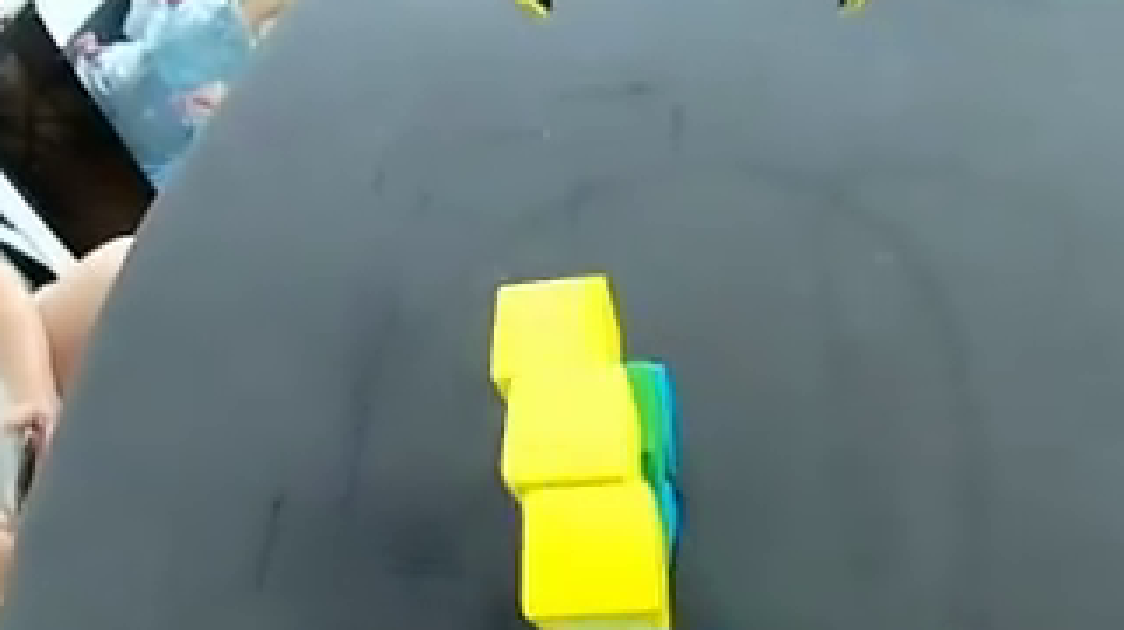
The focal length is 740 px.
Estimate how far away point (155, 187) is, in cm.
160.7
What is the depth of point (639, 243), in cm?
32.3
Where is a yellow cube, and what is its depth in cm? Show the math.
Position in the image: (593, 572)
Edges: (525, 562), (668, 557)
Size in the image = √((668 − 525)² + (562 − 557)²) = 143 px
True size ≈ 3.2 cm
Depth = focal length × true size ÷ size in the image = 740 × 3.2 ÷ 143 = 16.6 cm
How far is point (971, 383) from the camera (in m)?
0.27
